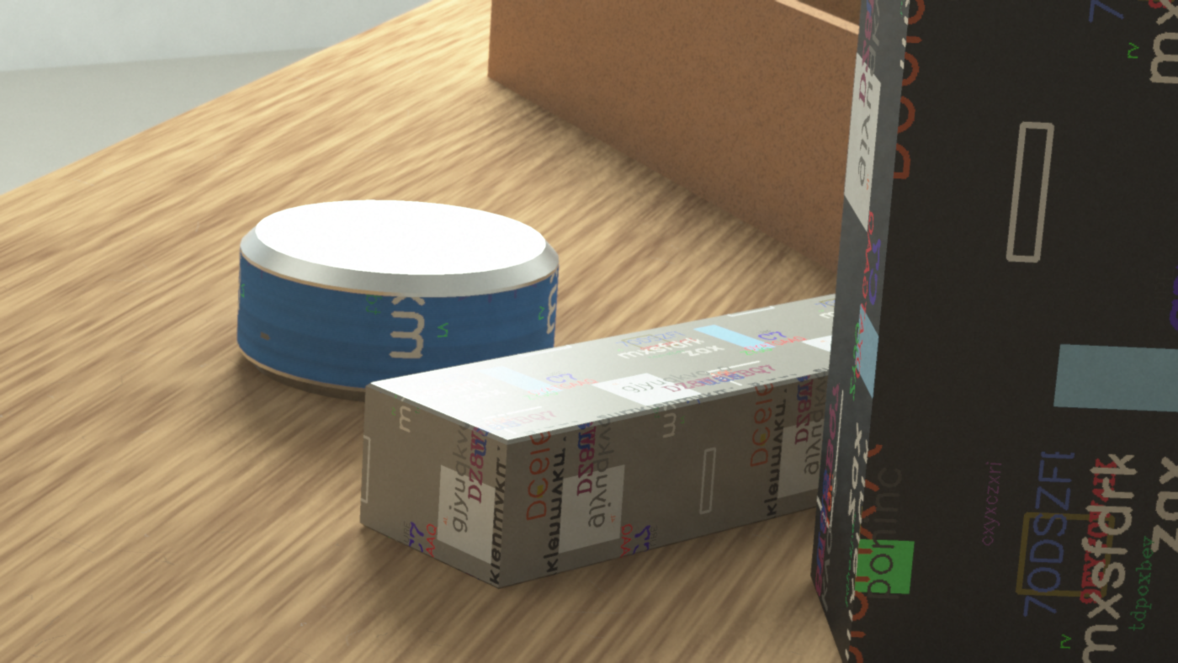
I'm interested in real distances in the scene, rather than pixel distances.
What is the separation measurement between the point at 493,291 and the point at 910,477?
0.636 ft

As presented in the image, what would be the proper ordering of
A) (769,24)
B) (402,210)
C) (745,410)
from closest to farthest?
(745,410)
(402,210)
(769,24)

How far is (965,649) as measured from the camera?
629 millimetres

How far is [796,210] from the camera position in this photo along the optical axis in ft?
3.177

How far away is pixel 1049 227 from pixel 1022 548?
0.221ft

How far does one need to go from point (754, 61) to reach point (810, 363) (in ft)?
0.917

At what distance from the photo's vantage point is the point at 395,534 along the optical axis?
2.260 feet

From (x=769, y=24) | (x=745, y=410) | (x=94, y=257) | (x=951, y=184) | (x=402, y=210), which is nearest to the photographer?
(x=951, y=184)

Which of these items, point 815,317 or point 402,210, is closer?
point 815,317

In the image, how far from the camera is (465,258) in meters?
0.797

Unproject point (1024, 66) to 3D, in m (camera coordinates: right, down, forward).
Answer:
(0.085, -0.051, 0.596)

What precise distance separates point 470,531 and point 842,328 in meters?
0.093

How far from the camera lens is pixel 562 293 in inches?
35.56

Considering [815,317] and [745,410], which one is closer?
[745,410]

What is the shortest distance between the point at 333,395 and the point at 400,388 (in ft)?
0.346

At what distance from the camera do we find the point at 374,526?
0.695 m

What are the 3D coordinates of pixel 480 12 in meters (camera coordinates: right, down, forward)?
(-0.048, -0.140, 1.343)

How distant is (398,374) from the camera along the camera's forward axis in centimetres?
78.2

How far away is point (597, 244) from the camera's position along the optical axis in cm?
96.2

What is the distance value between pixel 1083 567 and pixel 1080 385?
39 mm

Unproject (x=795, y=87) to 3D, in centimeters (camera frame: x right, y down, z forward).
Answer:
(6.5, -7.7, 96.4)

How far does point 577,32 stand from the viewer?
1122mm

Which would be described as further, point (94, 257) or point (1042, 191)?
point (94, 257)
